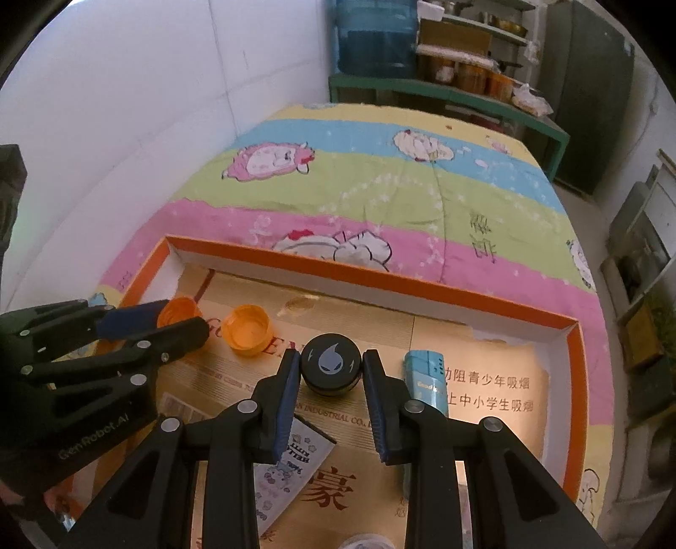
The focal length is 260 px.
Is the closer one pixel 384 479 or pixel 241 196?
pixel 384 479

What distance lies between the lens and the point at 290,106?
0.444 meters

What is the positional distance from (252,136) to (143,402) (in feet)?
1.315

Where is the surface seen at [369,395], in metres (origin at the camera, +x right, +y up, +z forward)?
(0.014, -0.043, 0.099)

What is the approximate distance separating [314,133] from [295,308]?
0.952 feet

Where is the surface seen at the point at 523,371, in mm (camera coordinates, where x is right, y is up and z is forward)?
(120, -52, 127)

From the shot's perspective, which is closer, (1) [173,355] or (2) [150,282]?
(1) [173,355]

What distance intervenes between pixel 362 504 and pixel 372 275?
12.2cm

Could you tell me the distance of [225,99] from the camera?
0.986ft

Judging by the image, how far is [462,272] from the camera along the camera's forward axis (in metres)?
0.177

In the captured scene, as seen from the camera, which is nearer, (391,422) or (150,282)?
(391,422)

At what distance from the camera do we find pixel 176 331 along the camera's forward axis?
0.383 feet

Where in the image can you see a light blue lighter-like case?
(427,380)

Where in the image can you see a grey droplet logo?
(332, 361)

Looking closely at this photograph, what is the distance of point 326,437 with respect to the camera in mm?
105

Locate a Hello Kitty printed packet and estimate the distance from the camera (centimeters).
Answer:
[292,465], 9.8 centimeters

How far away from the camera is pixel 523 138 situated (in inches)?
53.24

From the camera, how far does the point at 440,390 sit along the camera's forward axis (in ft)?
0.387

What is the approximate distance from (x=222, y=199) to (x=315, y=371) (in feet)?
0.698

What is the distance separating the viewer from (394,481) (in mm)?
101
